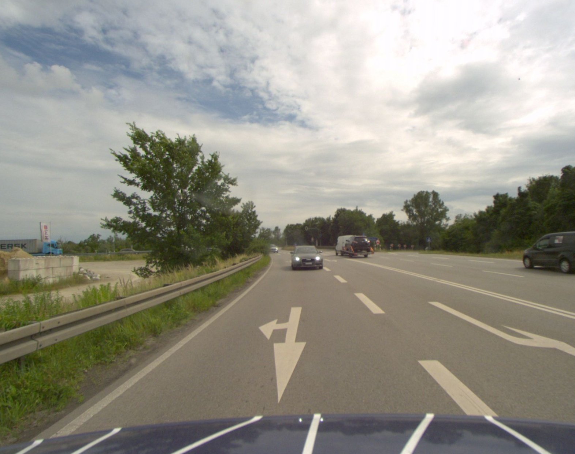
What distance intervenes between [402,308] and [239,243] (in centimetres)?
4935

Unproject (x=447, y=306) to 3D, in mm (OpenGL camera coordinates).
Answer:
(4028, -1998, -7902)

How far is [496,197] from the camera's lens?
48.0 metres

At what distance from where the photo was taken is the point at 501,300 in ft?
27.5

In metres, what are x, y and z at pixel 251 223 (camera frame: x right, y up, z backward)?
(-5.73, 0.44, -56.92)

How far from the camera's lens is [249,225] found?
55.7 m

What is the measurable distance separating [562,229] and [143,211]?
3273 centimetres

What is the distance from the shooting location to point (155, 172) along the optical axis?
750 inches

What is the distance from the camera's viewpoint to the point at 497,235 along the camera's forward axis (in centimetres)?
4192

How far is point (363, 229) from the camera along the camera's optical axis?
64954mm

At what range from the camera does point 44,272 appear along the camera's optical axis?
92.4ft

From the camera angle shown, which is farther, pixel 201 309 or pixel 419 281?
pixel 419 281

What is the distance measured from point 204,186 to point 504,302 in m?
13.1

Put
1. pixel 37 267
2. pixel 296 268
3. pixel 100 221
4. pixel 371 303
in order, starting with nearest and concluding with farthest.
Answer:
pixel 371 303 < pixel 100 221 < pixel 296 268 < pixel 37 267

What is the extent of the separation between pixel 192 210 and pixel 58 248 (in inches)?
2858

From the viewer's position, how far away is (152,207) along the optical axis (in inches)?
761

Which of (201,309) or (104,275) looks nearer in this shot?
(201,309)

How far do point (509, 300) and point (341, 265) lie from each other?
15.5 metres

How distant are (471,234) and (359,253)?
95.1ft

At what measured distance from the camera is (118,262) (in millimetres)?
61748

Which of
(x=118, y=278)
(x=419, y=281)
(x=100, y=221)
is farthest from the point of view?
(x=118, y=278)

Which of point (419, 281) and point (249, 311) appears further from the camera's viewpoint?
point (419, 281)

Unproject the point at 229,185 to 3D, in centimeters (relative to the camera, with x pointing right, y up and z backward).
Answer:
(-276, 201, -1701)
